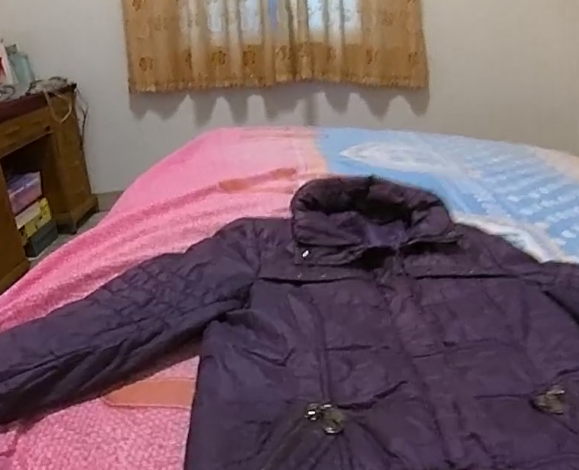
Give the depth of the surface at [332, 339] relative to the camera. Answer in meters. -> roughly 0.42 meters
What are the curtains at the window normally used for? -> They are used to block light and give privacy.
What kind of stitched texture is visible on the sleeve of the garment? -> Quilted, puffy stitching
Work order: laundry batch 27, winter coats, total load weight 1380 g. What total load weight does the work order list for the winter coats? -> The work order lists a total load weight of 1380 g.
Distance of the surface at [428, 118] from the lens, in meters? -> roughly 2.26 meters
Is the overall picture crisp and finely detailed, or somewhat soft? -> Somewhat soft
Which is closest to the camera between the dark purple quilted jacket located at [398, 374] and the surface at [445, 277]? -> the dark purple quilted jacket located at [398, 374]
